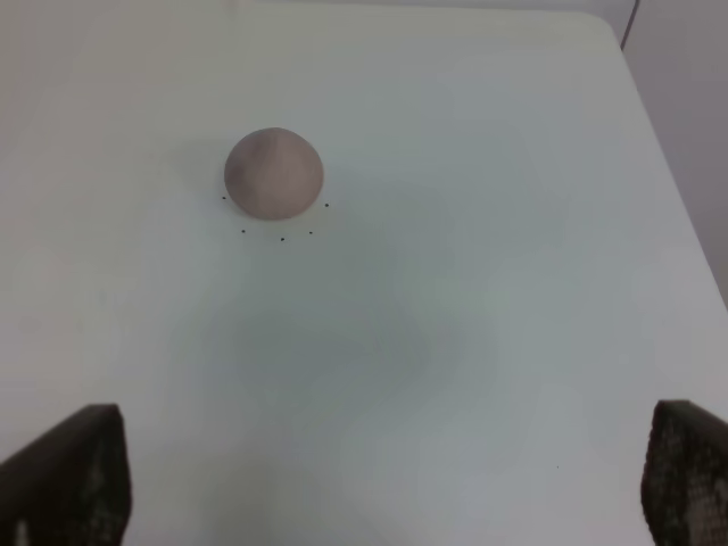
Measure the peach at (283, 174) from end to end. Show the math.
Real span ≈ 7.0 cm
Edges: (224, 174), (323, 174)
Span in the image = 323 - 224 = 99 px
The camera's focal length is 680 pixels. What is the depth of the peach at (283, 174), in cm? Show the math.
Depth = focal length * real span / span in the image = 680 * 7.0 / 99 = 48.1 cm
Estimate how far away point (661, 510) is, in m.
0.115
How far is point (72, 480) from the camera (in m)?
0.097
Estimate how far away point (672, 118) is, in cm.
74.5
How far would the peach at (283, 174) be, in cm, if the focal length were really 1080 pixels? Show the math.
Depth = focal length * real span / span in the image = 1080 * 7.0 / 99 = 76.4 cm
